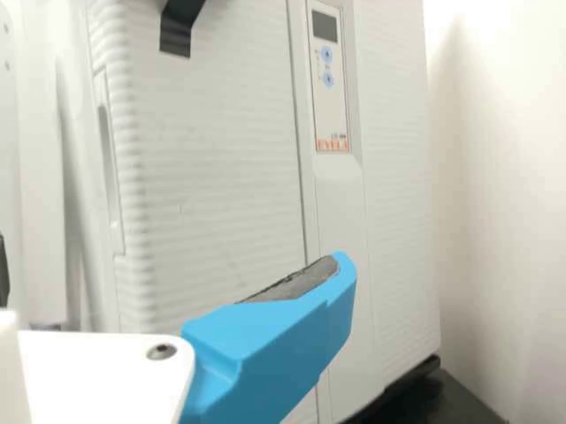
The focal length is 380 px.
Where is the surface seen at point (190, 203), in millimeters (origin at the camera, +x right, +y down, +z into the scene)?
(-45, -4, 179)

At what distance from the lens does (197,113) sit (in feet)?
0.595

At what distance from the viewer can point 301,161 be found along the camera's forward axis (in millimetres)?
220

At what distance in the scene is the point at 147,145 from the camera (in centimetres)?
16.8

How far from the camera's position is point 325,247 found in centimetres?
23.2

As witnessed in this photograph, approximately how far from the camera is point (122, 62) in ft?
0.532

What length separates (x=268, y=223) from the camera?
0.206 metres

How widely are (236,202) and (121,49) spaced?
8.3cm

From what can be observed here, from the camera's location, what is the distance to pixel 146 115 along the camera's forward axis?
168mm

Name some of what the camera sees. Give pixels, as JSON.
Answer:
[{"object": "recessed grip", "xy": [110, 168]}, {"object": "control panel", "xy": [332, 79]}, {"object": "door", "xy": [212, 176]}]

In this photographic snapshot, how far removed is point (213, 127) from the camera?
18.6 centimetres

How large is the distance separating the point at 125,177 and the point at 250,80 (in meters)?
0.081

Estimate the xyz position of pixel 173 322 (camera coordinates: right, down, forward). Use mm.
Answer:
(-51, 50, 174)
